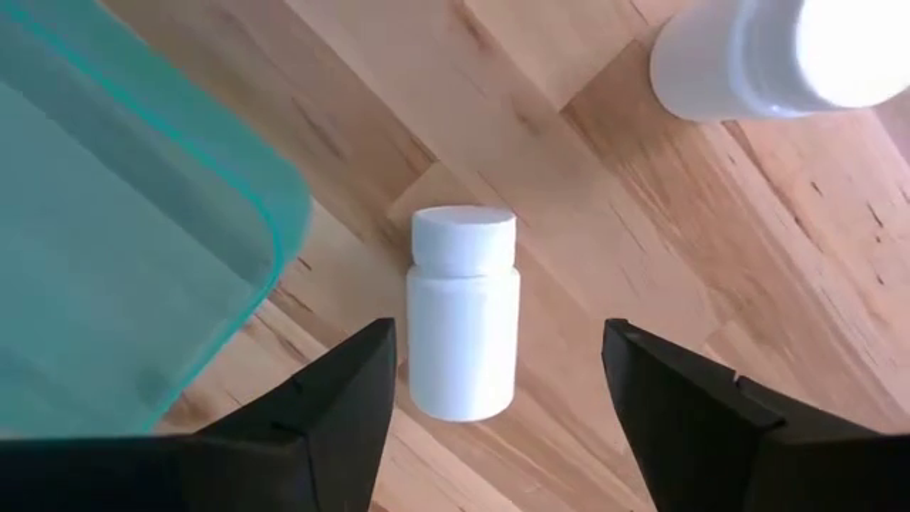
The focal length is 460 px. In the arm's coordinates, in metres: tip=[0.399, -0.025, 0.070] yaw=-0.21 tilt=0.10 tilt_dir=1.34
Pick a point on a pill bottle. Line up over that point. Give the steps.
Pill bottle: pixel (461, 313)
Going straight down, the gripper lands at: (496, 279)
Offset right in the image ≈ -0.012 m
Offset up in the image ≈ -0.011 m
Image right, in the arm's axes = (cos(yaw), sin(yaw)) = (cos(-0.21), sin(-0.21)) = (0.978, -0.208)
Image up, in the arm's axes = (-sin(yaw), cos(yaw)) = (0.208, 0.978)
Move = offset right × image right + offset up × image up = -0.012 × (0.978, -0.208) + (-0.011) × (0.208, 0.978) = (-0.014, -0.008) m
New position = tip + move = (0.399, -0.025) + (-0.014, -0.008) = (0.385, -0.033) m
Length of the move = √((-0.014)² + (-0.008)²) = 0.016 m
Lined up to begin with (within 0.02 m)? 0.016 < 0.02, so yes
